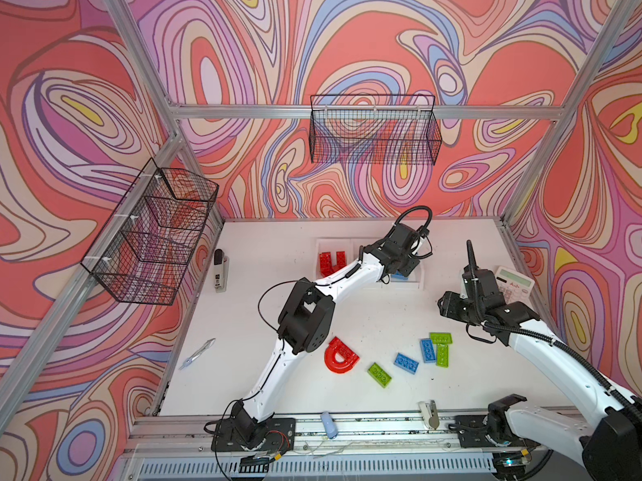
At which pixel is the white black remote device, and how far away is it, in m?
(221, 262), 1.042 m
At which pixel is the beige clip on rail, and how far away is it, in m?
(430, 418), 0.753 m
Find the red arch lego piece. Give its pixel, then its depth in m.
(339, 358), 0.865 m
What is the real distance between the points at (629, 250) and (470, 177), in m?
0.554
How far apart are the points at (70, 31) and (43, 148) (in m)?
0.266
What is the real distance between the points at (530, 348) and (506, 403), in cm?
22.3
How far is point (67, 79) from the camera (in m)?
0.605
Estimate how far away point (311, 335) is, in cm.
57.2
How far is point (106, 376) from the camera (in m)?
0.684
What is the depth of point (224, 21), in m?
0.772
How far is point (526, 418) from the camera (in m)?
0.594
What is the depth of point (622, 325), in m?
0.744
